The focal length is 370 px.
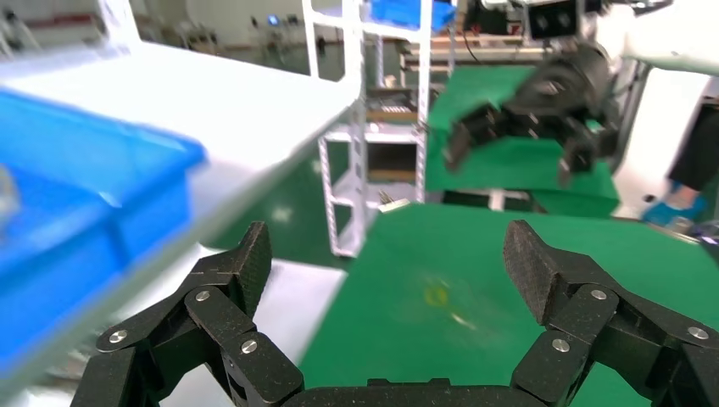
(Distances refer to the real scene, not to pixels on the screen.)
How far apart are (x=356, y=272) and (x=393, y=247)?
110 mm

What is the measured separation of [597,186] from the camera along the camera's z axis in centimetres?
147.7

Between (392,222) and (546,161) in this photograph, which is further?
(546,161)

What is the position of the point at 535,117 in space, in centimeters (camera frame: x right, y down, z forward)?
(16.8, -8.7, 35.4)

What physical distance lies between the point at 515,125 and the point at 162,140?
0.319 meters

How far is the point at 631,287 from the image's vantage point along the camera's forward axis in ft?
2.129

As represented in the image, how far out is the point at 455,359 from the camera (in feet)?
1.770

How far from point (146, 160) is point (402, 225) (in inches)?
24.58

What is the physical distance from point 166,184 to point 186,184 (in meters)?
0.021

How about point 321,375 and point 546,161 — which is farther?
point 546,161

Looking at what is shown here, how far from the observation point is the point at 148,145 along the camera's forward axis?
0.959 ft

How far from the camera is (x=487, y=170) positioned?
5.436ft

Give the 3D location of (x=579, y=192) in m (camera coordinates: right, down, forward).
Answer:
(0.921, -0.067, 1.542)

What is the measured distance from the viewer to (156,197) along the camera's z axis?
10.58 inches

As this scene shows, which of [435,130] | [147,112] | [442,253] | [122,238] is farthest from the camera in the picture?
[435,130]

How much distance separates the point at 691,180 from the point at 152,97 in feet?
8.616

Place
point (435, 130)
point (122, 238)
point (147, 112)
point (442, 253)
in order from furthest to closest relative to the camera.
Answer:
point (435, 130)
point (442, 253)
point (147, 112)
point (122, 238)

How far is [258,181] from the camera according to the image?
0.381 meters

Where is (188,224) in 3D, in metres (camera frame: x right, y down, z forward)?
(-0.143, 0.014, 0.306)

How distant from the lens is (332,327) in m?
0.602

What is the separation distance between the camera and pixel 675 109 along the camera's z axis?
6.348 feet

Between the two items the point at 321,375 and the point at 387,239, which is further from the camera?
the point at 387,239

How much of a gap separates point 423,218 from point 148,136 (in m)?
0.677
